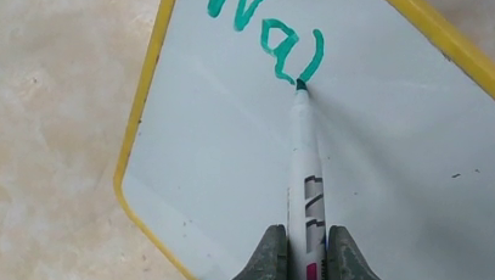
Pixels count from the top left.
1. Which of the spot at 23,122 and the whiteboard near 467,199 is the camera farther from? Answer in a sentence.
Looking at the spot at 23,122 and the whiteboard near 467,199, the one further back is the spot at 23,122.
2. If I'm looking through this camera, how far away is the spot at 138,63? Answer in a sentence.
The z-distance from the camera to the spot at 138,63 is 34.7 centimetres.
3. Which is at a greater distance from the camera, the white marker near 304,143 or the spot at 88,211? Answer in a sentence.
Between the white marker near 304,143 and the spot at 88,211, the one lying at greater depth is the spot at 88,211.
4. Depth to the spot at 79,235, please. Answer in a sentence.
The range from the camera to the spot at 79,235 is 33.7 centimetres.
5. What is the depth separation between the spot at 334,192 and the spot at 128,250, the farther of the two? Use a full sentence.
The distance from the camera to the spot at 128,250 minus the distance to the spot at 334,192 comes out to 14.0 centimetres.
